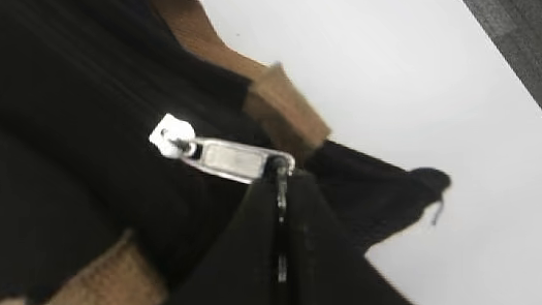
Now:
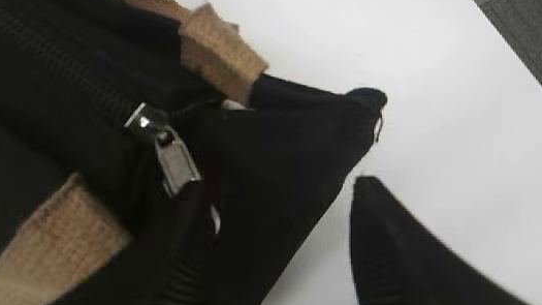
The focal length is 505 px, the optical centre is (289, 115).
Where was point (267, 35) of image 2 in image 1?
[302, 71]
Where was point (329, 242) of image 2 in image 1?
hidden
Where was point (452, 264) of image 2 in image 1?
on the gripper
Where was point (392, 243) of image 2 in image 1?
on the gripper
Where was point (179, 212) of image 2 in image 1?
on the gripper
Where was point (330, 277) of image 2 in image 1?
out of view
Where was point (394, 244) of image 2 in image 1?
on the gripper
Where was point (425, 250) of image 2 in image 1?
on the gripper
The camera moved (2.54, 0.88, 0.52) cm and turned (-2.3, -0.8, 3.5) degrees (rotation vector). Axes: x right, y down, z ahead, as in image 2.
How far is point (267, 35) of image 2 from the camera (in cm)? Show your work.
In image 1: (302, 71)
Lens distortion: small
Corrected for the turn = (302, 71) rotated by (2.3, 0.8, -3.5) degrees = (306, 50)
Parallax in x = 306 - 267 = 39 px
Pixels from centre = 306 - 289 = 17 px
Depth = (focal length * move right - pixels from centre * move ahead) / parallax = (505 * 2.54 - 17 * 0.52) / 39 = (1282.7 - 8.84) / 39 = 1273.86 / 39 = 32.7 cm
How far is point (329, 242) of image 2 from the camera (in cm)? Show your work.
In image 1: hidden, so can't triangulate
Depth by eye: about 29.8 cm
